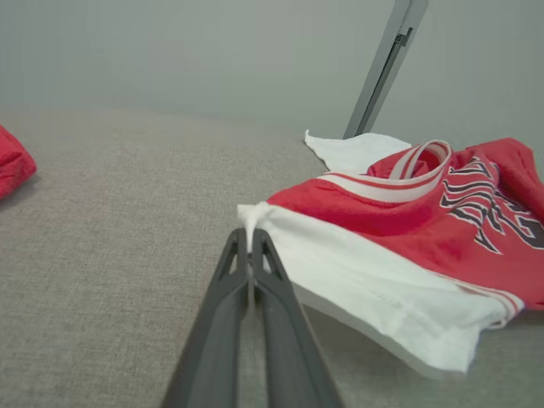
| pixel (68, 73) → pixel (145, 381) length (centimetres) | 68.1 |
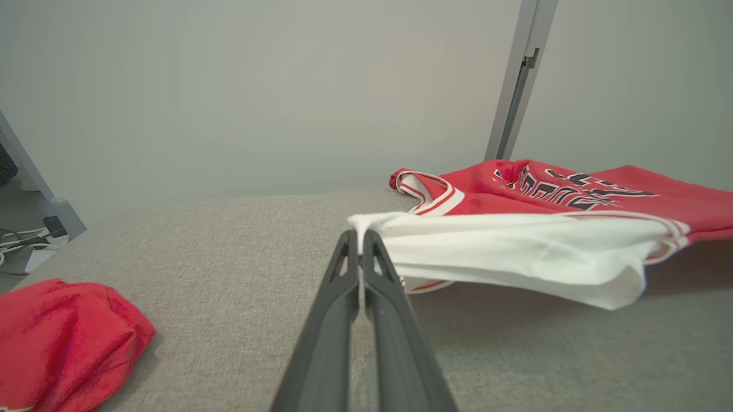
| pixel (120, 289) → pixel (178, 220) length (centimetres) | 11.0 |
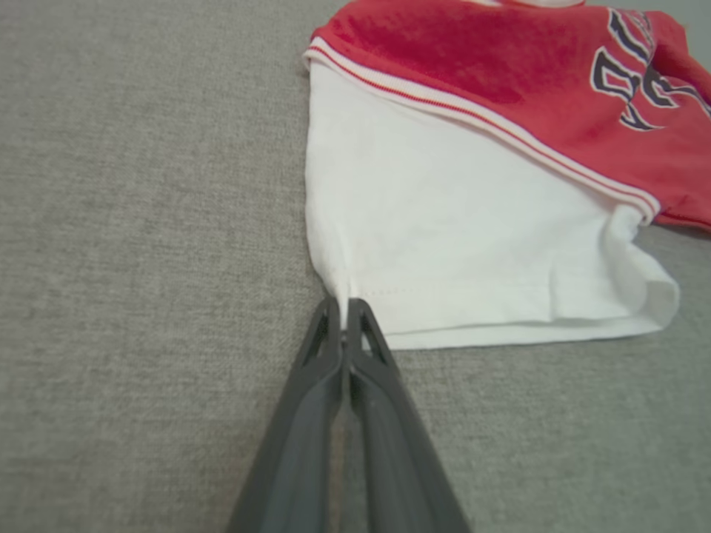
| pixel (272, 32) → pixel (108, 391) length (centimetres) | 17.5 |
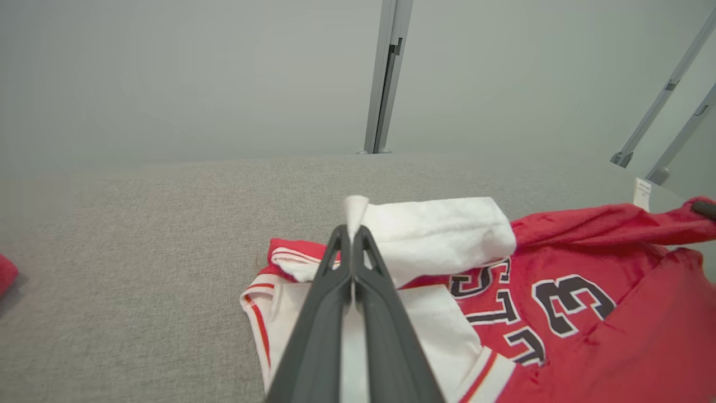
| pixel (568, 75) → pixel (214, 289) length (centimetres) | 101.7 |
